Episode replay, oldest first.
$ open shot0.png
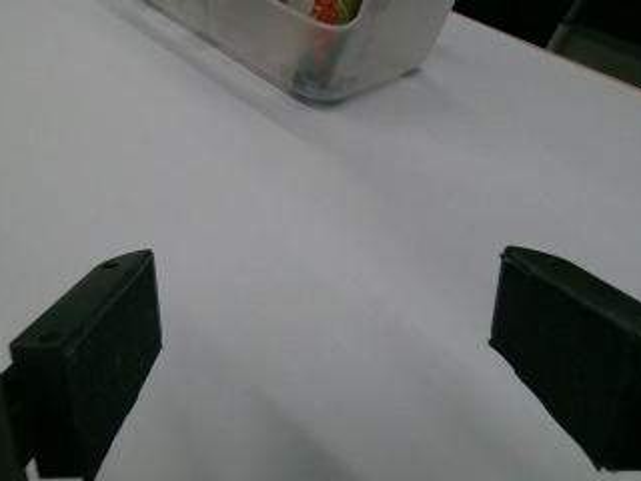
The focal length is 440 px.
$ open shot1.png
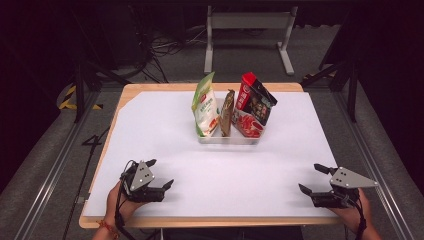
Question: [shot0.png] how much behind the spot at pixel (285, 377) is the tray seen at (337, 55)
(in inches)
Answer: Around 3.7in

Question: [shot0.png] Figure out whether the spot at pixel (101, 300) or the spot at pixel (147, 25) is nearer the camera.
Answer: The spot at pixel (101, 300)

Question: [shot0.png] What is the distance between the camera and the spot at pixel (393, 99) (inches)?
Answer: Around 11.8in

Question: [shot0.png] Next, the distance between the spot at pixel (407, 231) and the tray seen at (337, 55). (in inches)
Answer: Around 4.3in

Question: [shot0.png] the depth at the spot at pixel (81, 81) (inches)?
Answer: Around 9.8in

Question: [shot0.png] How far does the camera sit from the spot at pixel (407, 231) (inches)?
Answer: Around 8.3in

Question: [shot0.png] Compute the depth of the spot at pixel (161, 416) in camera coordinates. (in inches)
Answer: Around 5.1in

